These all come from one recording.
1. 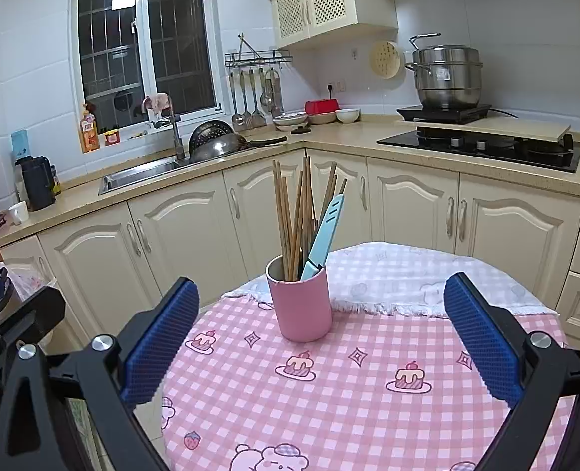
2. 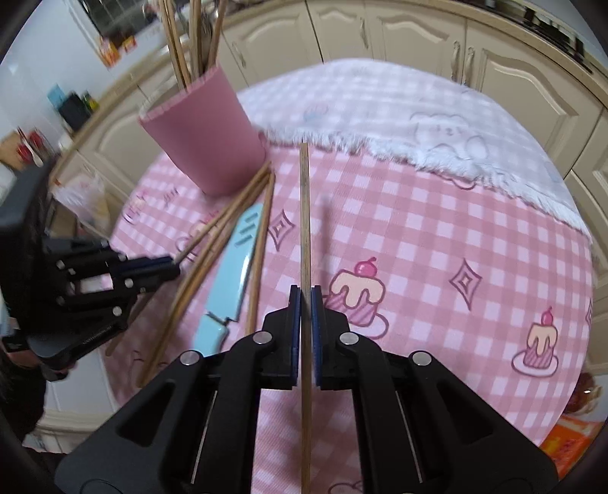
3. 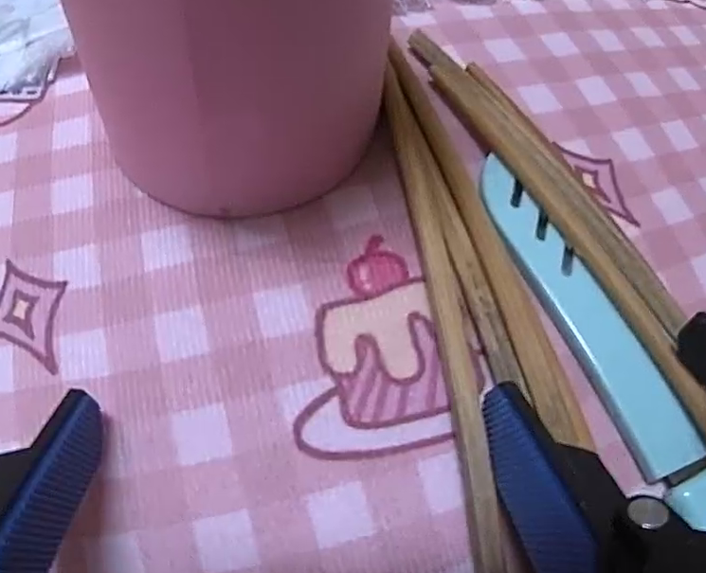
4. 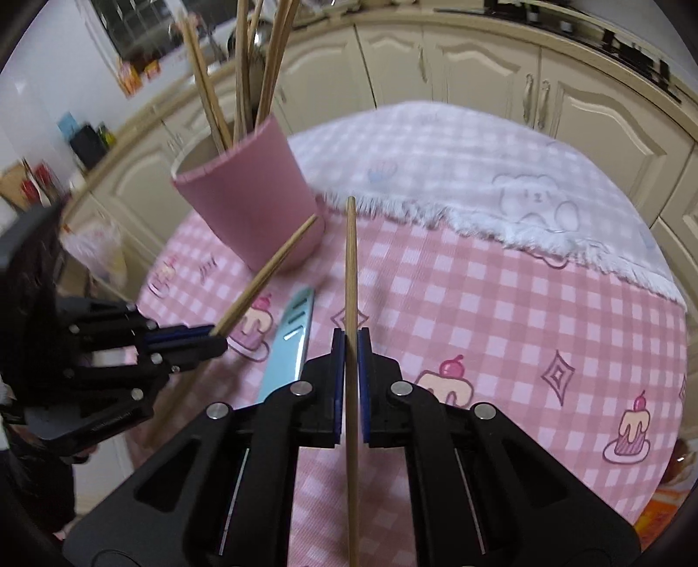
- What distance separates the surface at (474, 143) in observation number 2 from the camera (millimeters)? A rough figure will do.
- 170 millimetres or so.
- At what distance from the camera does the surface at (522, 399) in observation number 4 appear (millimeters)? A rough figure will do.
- 121 millimetres from the camera.
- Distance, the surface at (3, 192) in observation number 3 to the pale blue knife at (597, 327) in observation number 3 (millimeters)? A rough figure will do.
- Roughly 164 millimetres.
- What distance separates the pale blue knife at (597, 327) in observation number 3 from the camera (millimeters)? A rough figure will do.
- Somewhere near 134 millimetres.
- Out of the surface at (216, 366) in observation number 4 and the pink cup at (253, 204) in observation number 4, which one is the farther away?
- the surface at (216, 366) in observation number 4
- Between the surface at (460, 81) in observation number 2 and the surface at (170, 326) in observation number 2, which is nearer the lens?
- That would be the surface at (170, 326) in observation number 2.
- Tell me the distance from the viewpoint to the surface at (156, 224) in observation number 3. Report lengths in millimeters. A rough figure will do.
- Maybe 144 millimetres.
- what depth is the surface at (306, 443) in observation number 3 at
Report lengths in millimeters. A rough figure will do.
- I'd say 122 millimetres.
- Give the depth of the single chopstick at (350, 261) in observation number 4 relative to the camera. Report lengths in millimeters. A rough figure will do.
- About 140 millimetres from the camera.
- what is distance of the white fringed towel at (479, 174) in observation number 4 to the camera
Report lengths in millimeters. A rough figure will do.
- It's 213 millimetres away.
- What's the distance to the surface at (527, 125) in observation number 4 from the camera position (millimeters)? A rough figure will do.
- It's roughly 534 millimetres from the lens.
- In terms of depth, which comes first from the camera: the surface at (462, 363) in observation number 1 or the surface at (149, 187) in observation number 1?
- That's the surface at (462, 363) in observation number 1.
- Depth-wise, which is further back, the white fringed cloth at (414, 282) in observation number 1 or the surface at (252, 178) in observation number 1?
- The farther one is the surface at (252, 178) in observation number 1.
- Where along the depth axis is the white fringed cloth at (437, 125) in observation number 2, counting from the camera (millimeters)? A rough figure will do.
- 188 millimetres, roughly.
